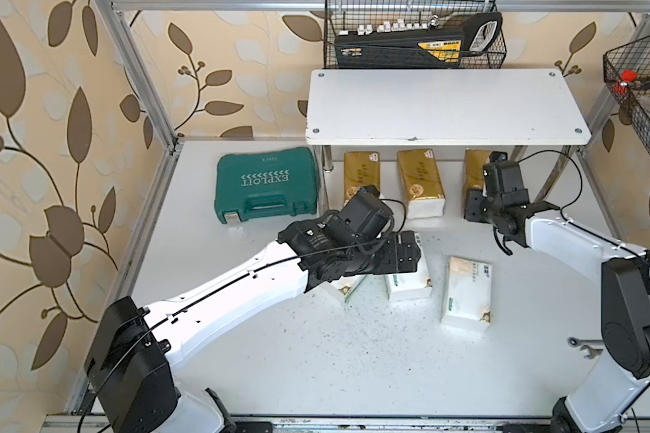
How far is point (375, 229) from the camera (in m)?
0.60
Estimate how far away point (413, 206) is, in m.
0.94
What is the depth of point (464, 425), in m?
0.79
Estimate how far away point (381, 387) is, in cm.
82.4
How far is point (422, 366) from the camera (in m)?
0.84
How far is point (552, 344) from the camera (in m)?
0.84
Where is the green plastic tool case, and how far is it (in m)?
(252, 185), 1.066 m
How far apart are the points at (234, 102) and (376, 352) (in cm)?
73.0
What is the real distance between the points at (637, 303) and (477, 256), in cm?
51.2
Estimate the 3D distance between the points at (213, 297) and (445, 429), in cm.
55.2
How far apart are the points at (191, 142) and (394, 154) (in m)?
0.60
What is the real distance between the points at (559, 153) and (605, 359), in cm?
38.2
